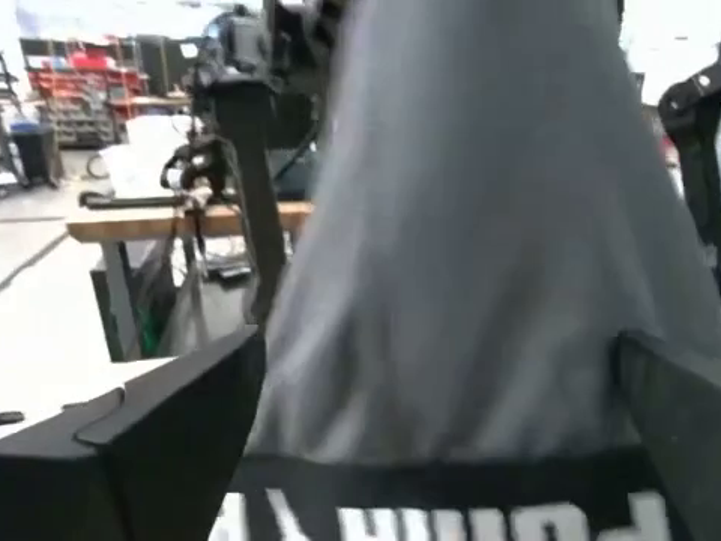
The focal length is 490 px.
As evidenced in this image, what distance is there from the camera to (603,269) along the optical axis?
0.107 m

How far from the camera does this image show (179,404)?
75 millimetres

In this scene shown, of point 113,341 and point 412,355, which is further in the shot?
point 113,341

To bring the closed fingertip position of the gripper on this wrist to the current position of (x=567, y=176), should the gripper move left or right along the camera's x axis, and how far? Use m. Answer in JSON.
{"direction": "right", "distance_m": 0.028}

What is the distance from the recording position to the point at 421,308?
0.110 m

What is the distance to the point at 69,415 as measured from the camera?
0.071m

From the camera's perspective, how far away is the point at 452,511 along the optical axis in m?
0.103

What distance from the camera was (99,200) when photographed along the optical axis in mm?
1578

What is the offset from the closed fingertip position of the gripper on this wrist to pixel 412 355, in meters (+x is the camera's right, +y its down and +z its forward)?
(-0.008, -0.001, 0.001)

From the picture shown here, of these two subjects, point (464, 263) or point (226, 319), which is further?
point (226, 319)

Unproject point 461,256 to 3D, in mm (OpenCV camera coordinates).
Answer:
(23, -3, 110)

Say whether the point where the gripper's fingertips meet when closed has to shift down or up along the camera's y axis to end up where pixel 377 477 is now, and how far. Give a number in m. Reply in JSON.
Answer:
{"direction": "down", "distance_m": 0.026}

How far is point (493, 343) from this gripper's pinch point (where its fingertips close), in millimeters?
11

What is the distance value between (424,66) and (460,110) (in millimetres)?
14

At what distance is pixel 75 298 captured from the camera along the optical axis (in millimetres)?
2905

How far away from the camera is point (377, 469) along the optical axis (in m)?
0.107

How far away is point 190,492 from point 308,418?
0.119 feet

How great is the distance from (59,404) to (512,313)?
0.649 m

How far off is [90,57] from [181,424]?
521.3 cm

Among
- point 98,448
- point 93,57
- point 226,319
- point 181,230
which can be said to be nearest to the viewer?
point 98,448

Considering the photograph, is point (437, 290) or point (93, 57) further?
point (93, 57)

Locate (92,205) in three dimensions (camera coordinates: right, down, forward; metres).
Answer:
(-0.819, -0.201, 1.567)

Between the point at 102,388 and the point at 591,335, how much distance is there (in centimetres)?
71.7

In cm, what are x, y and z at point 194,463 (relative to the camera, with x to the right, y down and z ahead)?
(-2.6, 3.1, 8.0)

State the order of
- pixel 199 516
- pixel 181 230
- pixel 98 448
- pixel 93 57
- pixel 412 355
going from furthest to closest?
pixel 93 57, pixel 181 230, pixel 412 355, pixel 199 516, pixel 98 448

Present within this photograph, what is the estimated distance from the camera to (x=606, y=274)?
10.7cm
